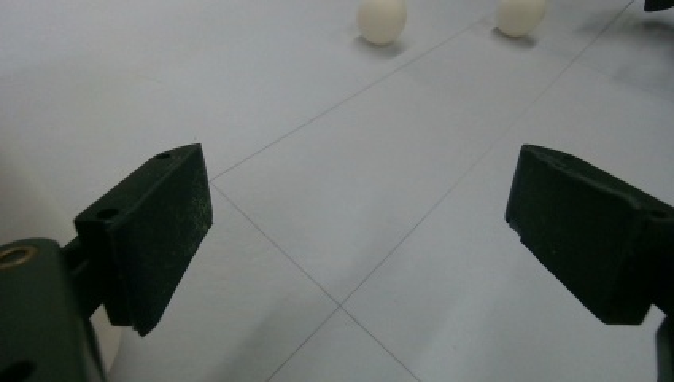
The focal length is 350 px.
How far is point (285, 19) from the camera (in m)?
0.302
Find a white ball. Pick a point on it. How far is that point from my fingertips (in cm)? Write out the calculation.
Where the fingertips would meet: at (351, 176), depth ≈ 10.8 cm
White ball: at (377, 29), depth ≈ 26.5 cm
Forward = object depth - fingertip depth = 26.5 - 10.8 = 15.7 cm
Right of the fingertips ≈ 2.7 cm
Down from the fingertips ≈ -12.0 cm
Distance = √(forward² + right² + down²) = √(15.7² + 2.7² + (-12.0)²) = 19.9 cm
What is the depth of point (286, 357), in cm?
12.6
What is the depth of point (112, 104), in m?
0.208
